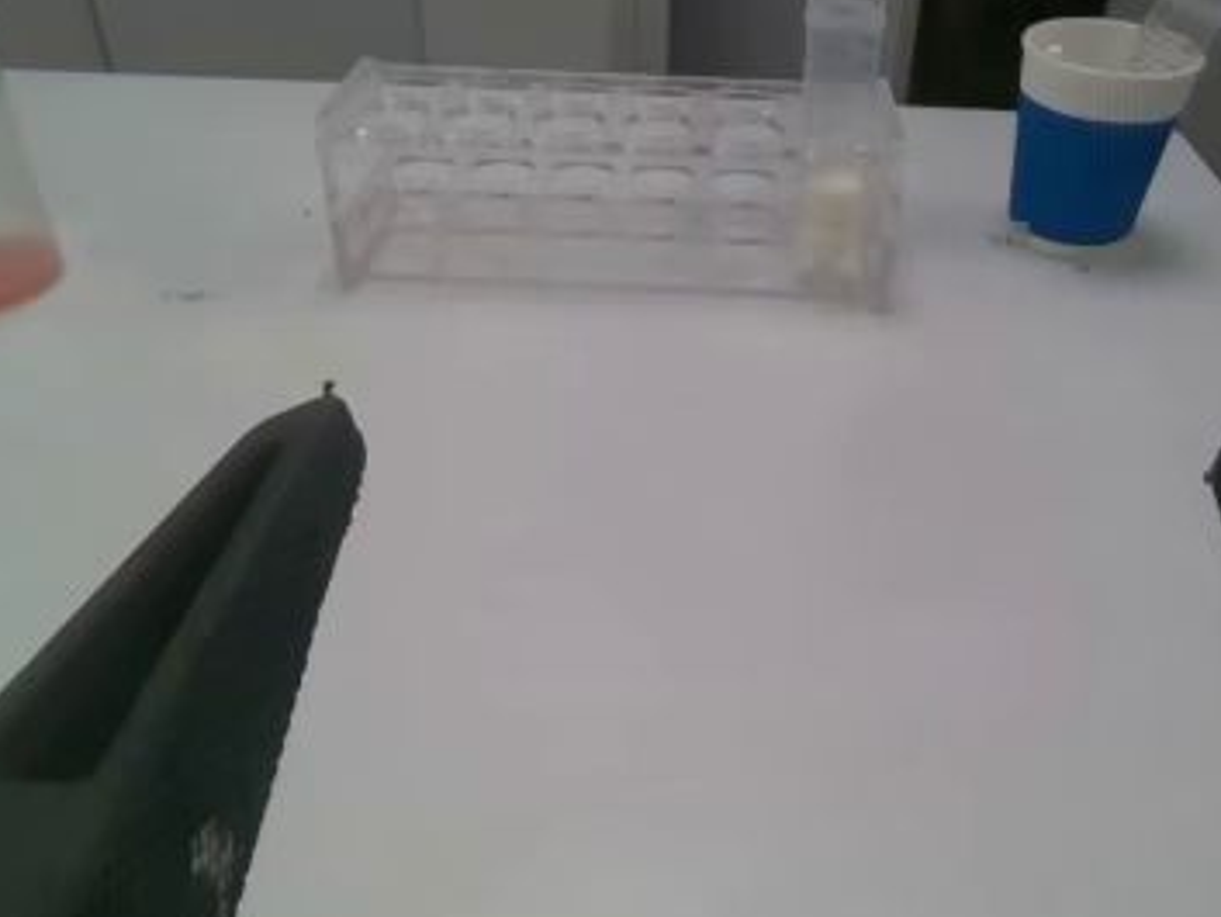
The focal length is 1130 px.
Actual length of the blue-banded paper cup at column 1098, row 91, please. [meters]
Roughly 0.103 m
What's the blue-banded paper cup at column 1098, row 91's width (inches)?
Roughly 2.5 in
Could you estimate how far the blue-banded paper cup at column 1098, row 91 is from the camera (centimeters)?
Roughly 47.0 cm
